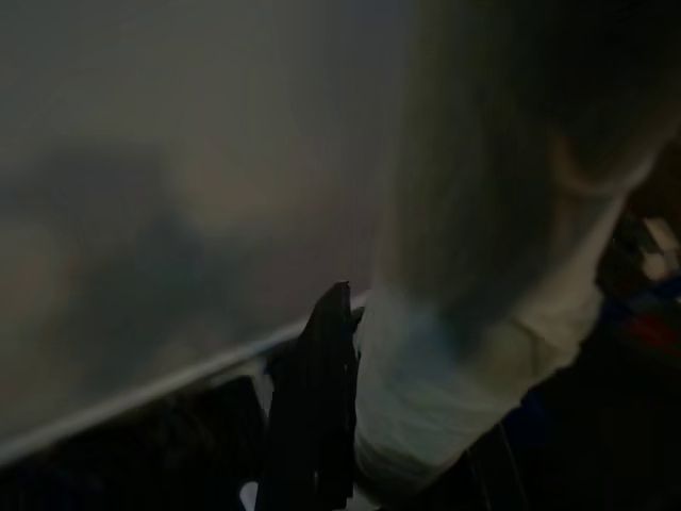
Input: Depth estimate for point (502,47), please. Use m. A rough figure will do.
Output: approx. 0.04 m
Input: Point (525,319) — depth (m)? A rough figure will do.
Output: approx. 0.05 m
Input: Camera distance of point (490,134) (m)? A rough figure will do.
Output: approx. 0.05 m
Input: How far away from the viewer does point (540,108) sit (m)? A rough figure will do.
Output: approx. 0.04 m
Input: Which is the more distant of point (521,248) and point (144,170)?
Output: point (144,170)
